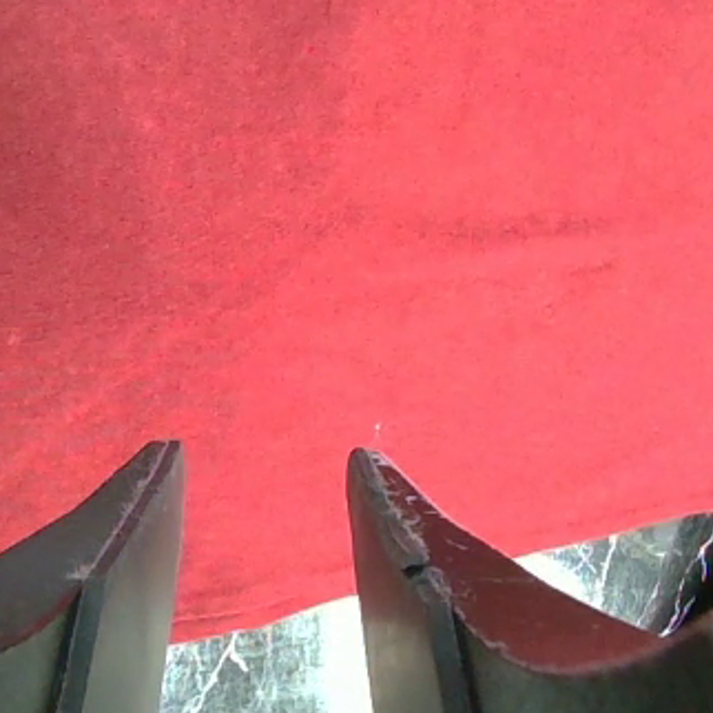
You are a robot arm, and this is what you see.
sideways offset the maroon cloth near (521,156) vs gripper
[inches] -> Right 2.7 inches.
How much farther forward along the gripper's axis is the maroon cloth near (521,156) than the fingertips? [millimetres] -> 115 millimetres.
